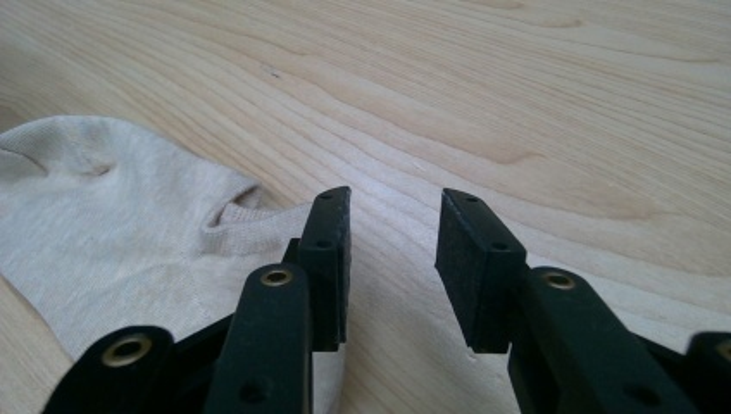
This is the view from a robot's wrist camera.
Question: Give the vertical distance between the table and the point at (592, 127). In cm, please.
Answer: About 0.0 centimetres

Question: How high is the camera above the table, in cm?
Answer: About 13.4 centimetres

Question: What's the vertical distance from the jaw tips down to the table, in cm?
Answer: About 3.3 centimetres

